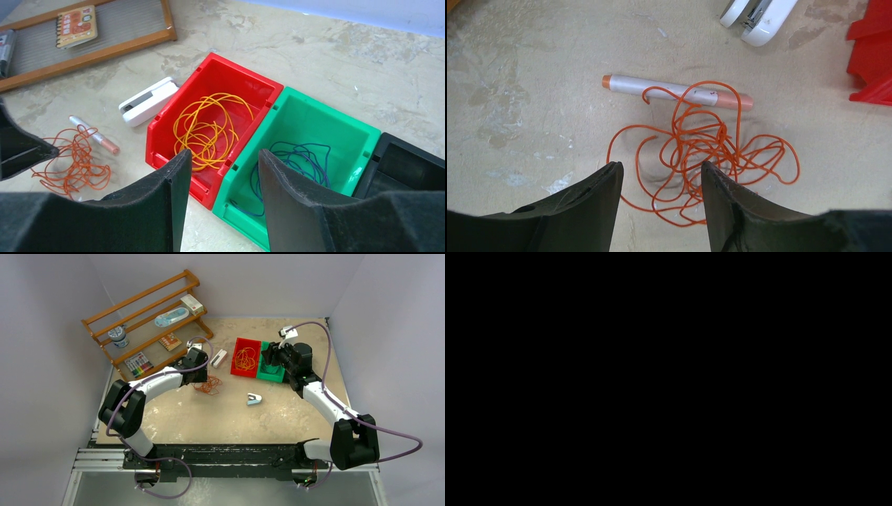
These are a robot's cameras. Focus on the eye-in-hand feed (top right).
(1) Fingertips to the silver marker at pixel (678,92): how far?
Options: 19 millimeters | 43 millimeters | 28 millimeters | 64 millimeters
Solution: 64 millimeters
